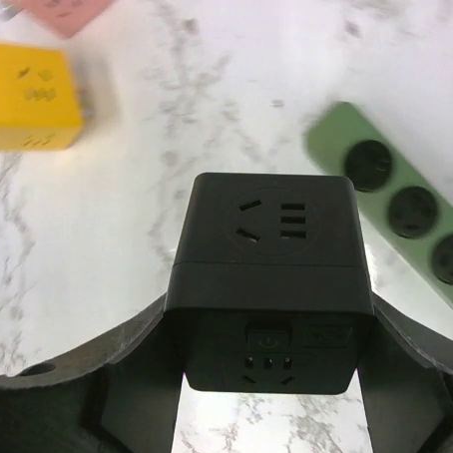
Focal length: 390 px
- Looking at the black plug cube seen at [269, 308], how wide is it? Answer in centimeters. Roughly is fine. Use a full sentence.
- The physical width of the black plug cube seen at [269, 308] comes out to 6 centimeters.
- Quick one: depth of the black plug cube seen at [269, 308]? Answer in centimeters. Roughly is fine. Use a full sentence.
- Measured from the camera, the black plug cube seen at [269, 308] is 10 centimeters away.
